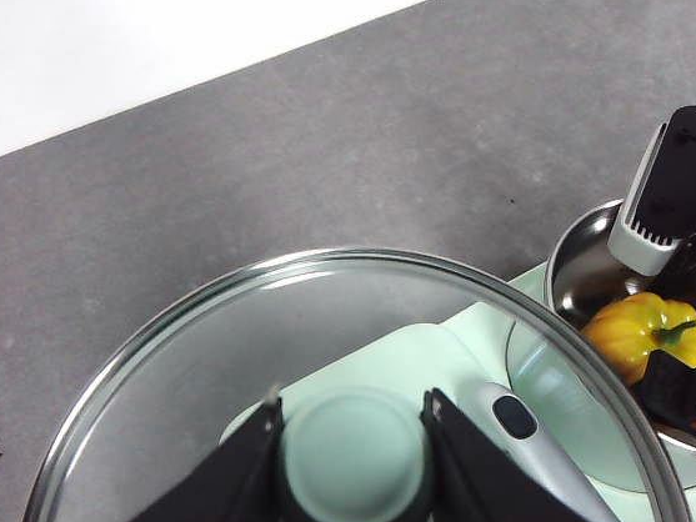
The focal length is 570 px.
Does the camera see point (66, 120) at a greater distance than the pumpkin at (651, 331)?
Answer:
yes
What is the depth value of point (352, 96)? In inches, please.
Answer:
Point (352, 96) sits about 23.3 in away.
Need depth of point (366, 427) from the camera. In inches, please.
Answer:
That's 4.1 in.
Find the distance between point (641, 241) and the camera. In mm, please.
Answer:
It's roughly 233 mm from the lens.
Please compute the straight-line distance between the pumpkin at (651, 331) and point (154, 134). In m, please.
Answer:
I get 0.461 m.
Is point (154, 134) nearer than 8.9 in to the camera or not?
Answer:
no
